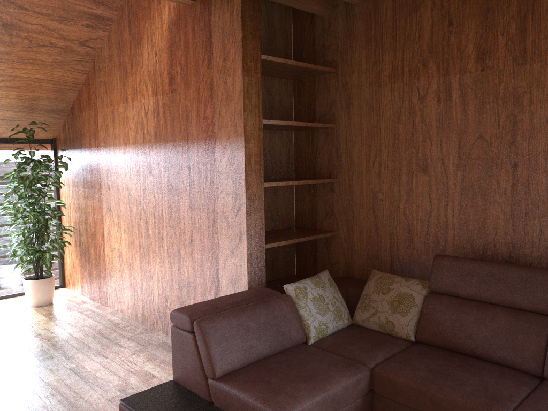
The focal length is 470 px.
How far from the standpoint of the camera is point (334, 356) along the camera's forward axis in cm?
237

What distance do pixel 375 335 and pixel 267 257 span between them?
1.13 meters

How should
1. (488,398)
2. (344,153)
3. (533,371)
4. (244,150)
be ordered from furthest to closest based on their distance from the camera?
(344,153)
(244,150)
(533,371)
(488,398)

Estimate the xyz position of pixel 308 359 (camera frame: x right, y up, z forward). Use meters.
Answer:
(0.13, -0.74, 2.33)

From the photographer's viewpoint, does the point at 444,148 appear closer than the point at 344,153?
Yes

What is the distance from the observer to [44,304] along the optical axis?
4364 millimetres

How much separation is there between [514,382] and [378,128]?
1671mm

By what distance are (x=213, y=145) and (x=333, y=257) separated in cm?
119

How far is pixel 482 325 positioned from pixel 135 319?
2.72 meters

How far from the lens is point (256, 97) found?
9.14ft

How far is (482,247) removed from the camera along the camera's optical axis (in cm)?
265

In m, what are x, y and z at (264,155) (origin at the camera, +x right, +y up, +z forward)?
(-0.13, 0.38, 3.42)

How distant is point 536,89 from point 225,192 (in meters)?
1.78

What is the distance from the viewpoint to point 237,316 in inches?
92.3

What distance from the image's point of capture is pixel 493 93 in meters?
2.54

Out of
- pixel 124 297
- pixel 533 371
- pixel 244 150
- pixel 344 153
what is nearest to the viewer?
pixel 533 371

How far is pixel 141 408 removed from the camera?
7.07ft

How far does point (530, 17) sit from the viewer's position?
7.82 feet

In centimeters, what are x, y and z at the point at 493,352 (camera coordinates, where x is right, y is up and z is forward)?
(101, -69, 226)

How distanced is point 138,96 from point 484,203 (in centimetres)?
253

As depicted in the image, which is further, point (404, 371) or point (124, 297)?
point (124, 297)

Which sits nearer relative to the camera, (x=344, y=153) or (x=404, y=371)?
(x=404, y=371)

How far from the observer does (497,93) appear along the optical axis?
8.29 feet
